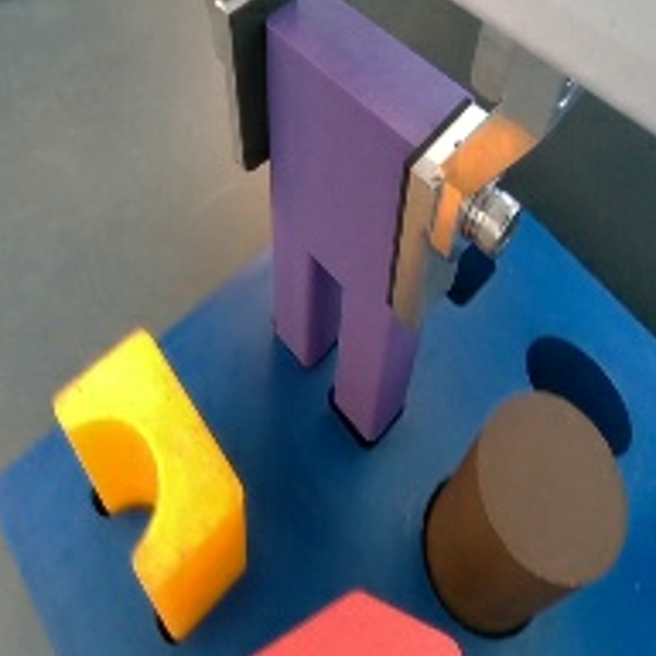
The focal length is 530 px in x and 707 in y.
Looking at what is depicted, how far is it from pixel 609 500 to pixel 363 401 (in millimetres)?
75

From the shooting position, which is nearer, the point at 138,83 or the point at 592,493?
the point at 592,493

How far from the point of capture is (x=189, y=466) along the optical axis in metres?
0.134

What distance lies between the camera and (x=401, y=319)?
142 mm

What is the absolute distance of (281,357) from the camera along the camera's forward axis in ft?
0.679

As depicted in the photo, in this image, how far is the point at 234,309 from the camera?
21.4 centimetres

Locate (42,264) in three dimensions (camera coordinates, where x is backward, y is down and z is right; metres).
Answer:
(-0.270, -0.025, -0.148)

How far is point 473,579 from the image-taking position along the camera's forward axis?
155 millimetres

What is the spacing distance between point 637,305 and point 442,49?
15.0cm

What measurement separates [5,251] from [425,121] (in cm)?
24.3

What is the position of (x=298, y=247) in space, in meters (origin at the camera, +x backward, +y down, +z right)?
(-0.171, -0.019, -0.009)

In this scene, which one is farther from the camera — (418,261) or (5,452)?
(5,452)

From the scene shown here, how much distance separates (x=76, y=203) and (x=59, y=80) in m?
0.080

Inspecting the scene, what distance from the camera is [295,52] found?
13.1 centimetres

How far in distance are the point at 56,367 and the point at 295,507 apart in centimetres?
13.8

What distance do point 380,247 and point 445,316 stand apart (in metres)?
0.092

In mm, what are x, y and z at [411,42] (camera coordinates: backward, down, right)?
(-329, -133, 52)

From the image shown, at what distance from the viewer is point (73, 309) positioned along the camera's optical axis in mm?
262

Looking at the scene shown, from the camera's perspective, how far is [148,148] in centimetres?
31.0

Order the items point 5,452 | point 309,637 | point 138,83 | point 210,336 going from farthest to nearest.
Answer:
point 138,83 → point 5,452 → point 210,336 → point 309,637

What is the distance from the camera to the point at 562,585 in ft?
0.439

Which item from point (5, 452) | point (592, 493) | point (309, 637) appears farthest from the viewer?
point (5, 452)
